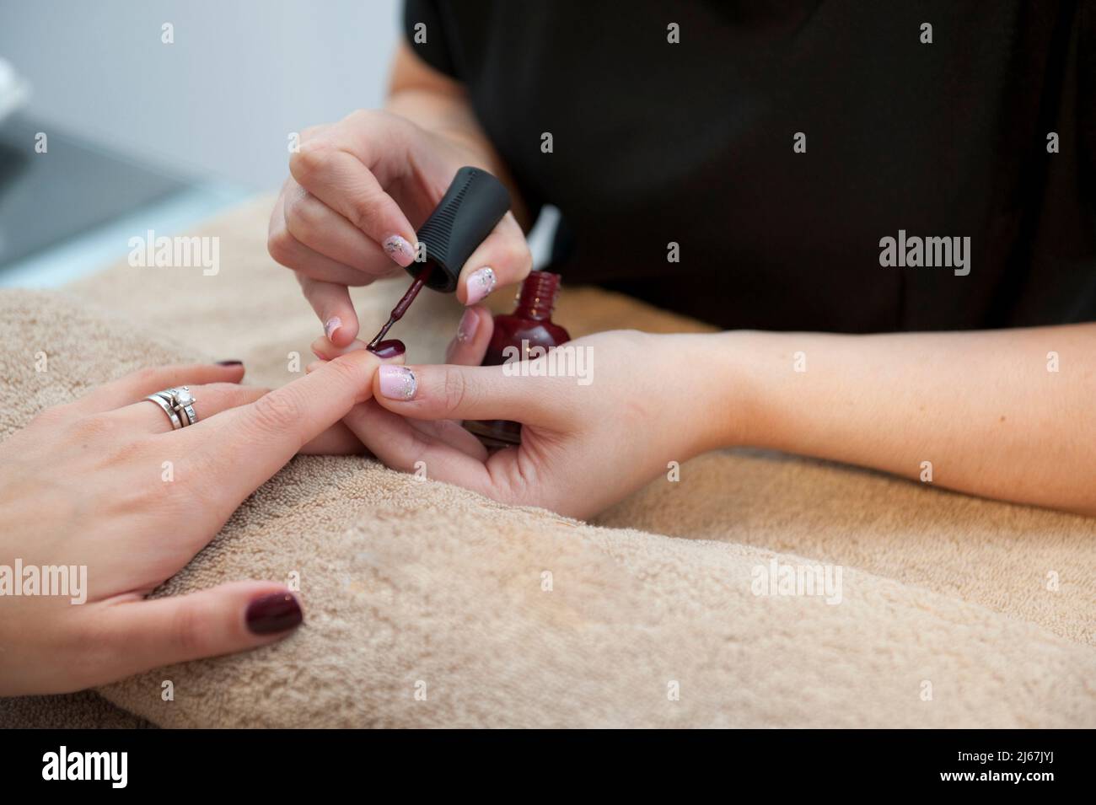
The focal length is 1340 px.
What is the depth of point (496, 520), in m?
0.34
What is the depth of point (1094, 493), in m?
0.38
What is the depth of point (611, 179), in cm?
46.0
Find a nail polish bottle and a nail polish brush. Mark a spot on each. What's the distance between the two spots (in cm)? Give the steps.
Nail polish bottle: pixel (519, 346), depth ~ 39.1 cm
Nail polish brush: pixel (452, 236), depth ~ 37.9 cm
Difference across the image ~ 3.6 cm
Depth difference = 39.1 - 37.9 = 1.2 cm
Distance = sqrt(difference across the image**2 + depth difference**2) = sqrt(3.6**2 + 1.2**2) = 3.8 cm
